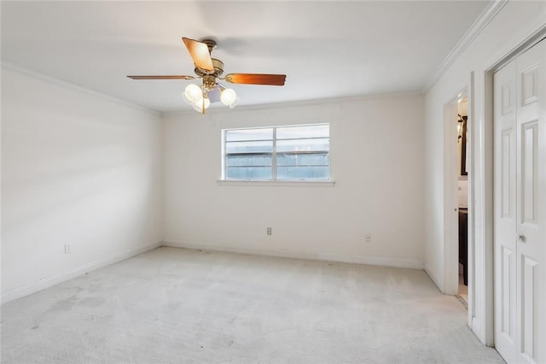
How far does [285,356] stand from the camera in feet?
6.29

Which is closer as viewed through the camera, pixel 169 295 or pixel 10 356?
pixel 10 356

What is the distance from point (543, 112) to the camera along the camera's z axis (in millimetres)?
1480

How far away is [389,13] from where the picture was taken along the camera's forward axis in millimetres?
1895

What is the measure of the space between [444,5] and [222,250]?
13.7ft

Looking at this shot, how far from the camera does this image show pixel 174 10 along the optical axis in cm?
187

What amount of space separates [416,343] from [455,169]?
5.89ft

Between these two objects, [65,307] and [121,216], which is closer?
[65,307]

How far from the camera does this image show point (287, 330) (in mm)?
2242

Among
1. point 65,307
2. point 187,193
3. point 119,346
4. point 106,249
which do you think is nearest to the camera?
point 119,346

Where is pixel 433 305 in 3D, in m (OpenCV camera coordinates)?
(1.58, 1.21, 2.65)

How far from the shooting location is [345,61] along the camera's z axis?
271cm

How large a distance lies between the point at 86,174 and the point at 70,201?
398mm

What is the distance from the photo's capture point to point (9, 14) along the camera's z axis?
75.4 inches

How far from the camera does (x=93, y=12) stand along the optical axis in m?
1.89

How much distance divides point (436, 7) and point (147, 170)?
4391mm

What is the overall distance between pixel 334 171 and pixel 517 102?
2.45m

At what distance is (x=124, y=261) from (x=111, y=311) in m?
1.65

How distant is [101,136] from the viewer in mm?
3768

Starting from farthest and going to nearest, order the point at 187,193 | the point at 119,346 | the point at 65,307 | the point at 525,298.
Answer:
1. the point at 187,193
2. the point at 65,307
3. the point at 119,346
4. the point at 525,298

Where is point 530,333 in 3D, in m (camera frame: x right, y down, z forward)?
(1.54, 0.91, 1.62)

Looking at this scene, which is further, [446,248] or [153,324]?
[446,248]

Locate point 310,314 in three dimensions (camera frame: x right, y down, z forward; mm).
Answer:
(352, 1221, 2500)
